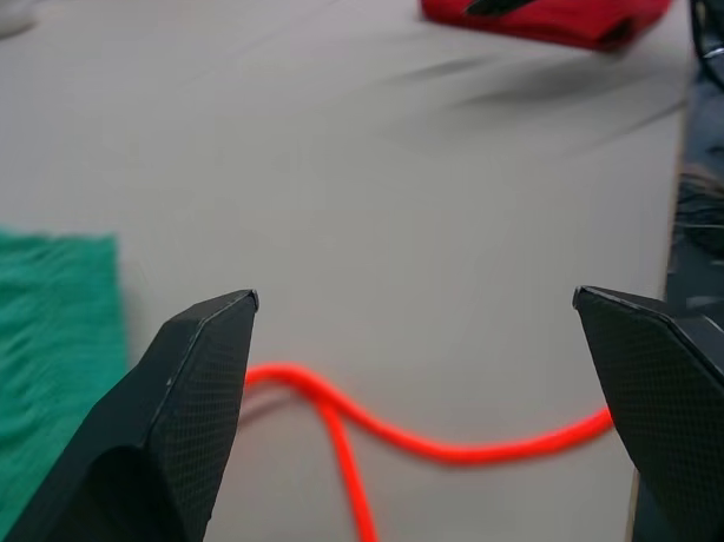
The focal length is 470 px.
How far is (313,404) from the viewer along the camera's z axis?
17.2 cm

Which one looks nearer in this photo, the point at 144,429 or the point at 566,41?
the point at 144,429

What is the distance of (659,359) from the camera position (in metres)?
0.071

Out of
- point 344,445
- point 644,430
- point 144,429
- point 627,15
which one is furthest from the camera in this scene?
point 627,15

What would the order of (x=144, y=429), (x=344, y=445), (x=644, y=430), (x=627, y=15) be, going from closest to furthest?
1. (x=144, y=429)
2. (x=644, y=430)
3. (x=344, y=445)
4. (x=627, y=15)

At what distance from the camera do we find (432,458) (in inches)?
6.14

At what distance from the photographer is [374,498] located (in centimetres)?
14.6

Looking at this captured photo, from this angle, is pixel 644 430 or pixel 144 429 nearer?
pixel 144 429

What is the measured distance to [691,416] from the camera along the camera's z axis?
0.065 metres

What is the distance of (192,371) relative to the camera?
6.6 cm

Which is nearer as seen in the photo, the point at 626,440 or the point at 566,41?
the point at 626,440

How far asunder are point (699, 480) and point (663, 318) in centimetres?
2.3

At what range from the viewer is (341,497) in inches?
5.75

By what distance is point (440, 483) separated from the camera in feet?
0.490

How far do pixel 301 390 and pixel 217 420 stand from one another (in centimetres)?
10.3

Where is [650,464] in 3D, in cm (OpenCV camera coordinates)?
(4.7, 3.2, 7.5)

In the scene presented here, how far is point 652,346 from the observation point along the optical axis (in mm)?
73

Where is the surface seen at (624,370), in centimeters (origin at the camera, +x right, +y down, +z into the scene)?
(4.7, 1.8, 8.2)

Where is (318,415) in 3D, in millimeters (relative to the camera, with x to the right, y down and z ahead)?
(-16, 52, 169)

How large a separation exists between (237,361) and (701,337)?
3.01 inches

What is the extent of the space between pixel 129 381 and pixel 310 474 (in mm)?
104
